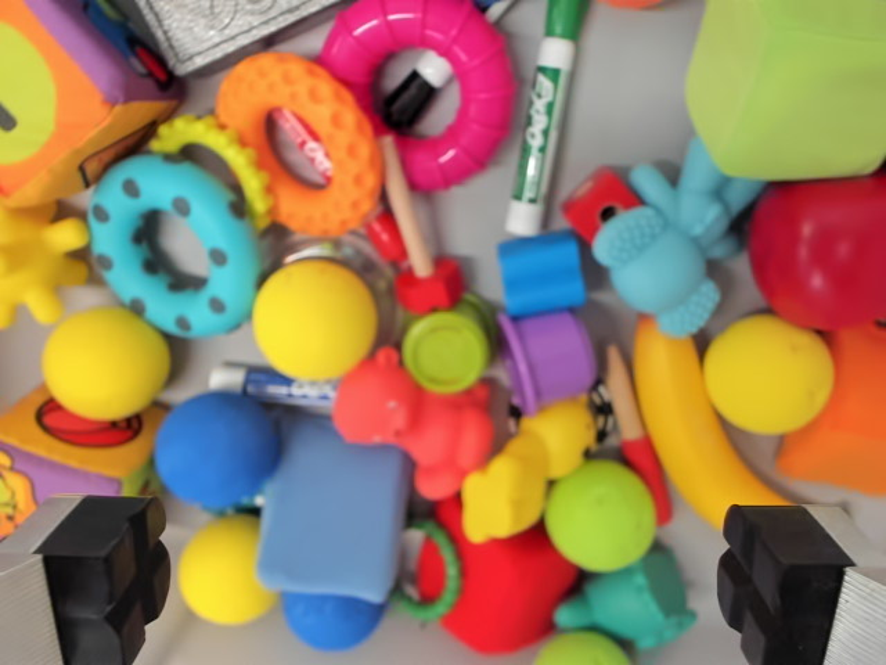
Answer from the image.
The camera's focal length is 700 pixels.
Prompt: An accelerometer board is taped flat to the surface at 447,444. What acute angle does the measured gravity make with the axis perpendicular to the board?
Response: Around 11 deg.

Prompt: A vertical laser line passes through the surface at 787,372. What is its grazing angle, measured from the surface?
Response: Around 74 deg.

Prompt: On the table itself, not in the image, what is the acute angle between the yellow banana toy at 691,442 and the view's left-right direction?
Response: Around 56 deg.

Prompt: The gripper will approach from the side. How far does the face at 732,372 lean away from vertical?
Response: Around 39 deg.

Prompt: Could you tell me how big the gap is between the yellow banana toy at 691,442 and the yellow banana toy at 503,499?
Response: Around 26mm.

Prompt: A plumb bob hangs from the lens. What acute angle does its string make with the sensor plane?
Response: Around 71 deg.

